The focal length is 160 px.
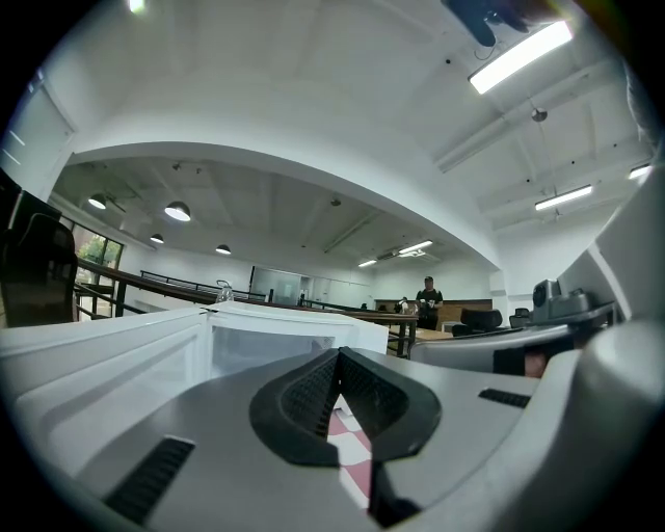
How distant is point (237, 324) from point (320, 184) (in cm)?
144.8

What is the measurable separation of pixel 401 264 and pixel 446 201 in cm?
380.3

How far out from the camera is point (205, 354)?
0.767ft

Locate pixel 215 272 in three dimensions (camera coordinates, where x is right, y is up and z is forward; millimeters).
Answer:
(-4030, -145, 4576)

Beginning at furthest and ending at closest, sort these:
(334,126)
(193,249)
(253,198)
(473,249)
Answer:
(193,249), (253,198), (473,249), (334,126)

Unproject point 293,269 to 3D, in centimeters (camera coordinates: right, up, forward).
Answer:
(-143.8, -4.2, 538.6)

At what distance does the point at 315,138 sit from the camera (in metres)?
1.295

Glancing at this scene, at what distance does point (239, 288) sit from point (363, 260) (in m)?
4.585

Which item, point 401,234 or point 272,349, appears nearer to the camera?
point 272,349

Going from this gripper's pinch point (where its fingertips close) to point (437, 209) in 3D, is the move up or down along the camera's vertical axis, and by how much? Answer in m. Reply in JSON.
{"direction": "up", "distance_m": 0.876}

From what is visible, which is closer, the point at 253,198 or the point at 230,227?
the point at 253,198

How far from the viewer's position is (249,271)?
502.6 centimetres

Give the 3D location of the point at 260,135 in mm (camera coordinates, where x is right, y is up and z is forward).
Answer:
(-667, 1195, 1079)

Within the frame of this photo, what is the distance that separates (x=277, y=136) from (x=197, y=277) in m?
5.398

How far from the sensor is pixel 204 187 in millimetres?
3047

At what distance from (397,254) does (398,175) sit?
10.769 ft

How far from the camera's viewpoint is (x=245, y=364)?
45.0cm

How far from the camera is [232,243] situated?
15.862ft

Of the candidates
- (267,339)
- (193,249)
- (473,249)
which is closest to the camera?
(267,339)

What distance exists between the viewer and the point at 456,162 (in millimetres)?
1871

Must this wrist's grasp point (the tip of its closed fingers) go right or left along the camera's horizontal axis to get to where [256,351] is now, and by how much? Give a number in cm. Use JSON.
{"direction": "left", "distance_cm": 29.6}

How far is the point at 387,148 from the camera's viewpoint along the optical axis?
1.697m

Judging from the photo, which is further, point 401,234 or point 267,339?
point 401,234

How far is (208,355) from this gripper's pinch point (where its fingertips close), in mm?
326

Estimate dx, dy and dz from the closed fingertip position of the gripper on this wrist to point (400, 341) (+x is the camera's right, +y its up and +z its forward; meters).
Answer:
(0.678, -0.707, 1.369)

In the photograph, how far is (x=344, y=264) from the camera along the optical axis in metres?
5.995

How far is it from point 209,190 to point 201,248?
7.537 ft
